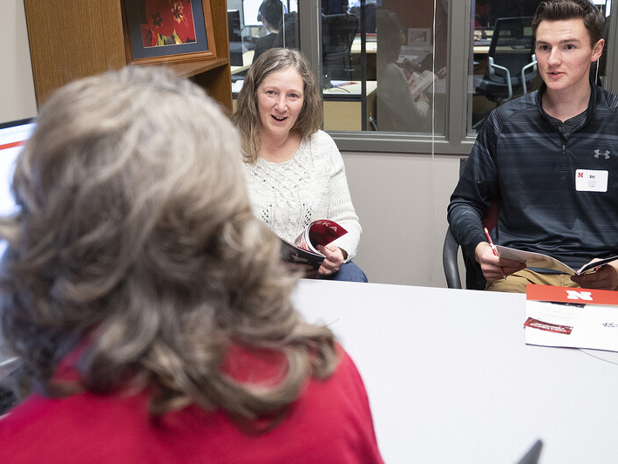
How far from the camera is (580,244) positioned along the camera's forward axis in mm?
2169

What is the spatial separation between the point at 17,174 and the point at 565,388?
1044 mm

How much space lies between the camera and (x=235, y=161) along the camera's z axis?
0.71m

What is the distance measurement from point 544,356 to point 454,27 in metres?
1.99

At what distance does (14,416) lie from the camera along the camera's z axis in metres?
0.70

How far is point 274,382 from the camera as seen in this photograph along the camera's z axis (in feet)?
2.24

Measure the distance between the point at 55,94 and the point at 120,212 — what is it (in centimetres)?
16

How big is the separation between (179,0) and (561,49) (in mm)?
1399

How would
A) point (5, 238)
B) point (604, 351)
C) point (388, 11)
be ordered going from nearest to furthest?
point (5, 238)
point (604, 351)
point (388, 11)

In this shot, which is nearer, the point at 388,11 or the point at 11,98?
the point at 11,98

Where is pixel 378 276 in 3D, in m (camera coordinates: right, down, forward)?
(0.34, 0.22, 3.40)

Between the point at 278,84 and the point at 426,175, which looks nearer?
the point at 278,84

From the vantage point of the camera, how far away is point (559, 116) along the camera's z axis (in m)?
2.22

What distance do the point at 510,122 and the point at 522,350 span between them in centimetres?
103

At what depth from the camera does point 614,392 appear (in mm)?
1293

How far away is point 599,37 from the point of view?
7.24 ft

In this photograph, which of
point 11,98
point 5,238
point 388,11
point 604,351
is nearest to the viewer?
point 5,238

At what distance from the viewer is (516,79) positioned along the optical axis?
11.6 feet

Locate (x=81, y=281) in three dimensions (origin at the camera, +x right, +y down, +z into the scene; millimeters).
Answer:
(-205, 45, 660)

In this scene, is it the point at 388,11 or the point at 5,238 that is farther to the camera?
the point at 388,11

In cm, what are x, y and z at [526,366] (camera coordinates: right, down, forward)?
(44, 27, 140)

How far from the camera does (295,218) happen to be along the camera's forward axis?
2402 mm

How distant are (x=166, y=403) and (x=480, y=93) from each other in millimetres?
2865
